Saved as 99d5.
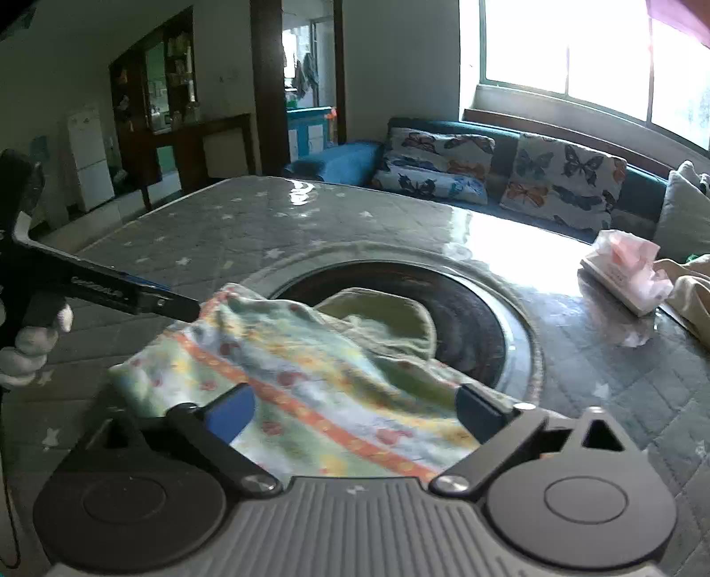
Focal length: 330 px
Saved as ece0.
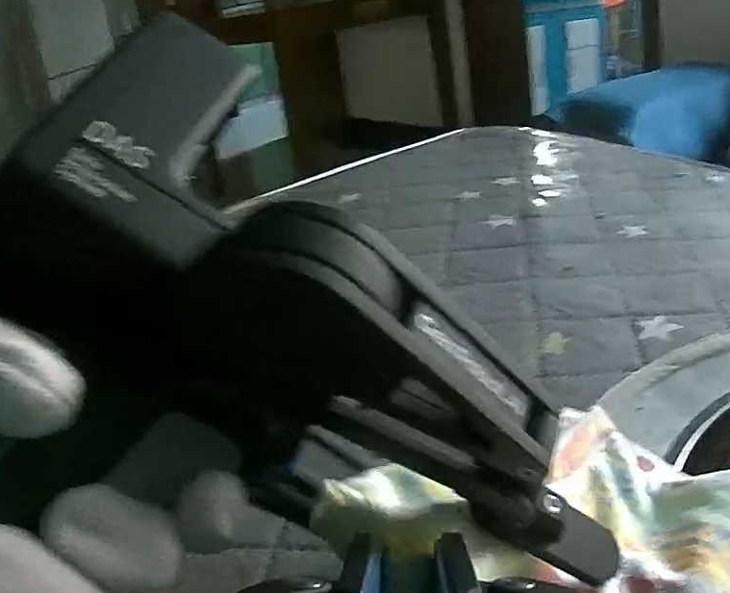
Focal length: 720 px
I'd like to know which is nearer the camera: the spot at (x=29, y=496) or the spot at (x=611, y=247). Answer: spot at (x=29, y=496)
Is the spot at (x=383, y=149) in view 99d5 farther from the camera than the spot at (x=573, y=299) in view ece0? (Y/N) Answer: Y
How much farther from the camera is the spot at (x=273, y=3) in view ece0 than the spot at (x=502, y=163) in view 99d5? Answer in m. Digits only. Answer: 1.510
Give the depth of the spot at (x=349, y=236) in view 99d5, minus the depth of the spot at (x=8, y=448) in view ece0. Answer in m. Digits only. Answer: 0.304
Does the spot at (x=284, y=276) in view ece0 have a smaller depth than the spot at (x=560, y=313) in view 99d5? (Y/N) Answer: Y
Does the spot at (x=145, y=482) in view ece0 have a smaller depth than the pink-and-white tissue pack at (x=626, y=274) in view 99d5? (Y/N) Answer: Y
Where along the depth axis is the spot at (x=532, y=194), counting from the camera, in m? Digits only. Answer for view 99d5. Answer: 1.420
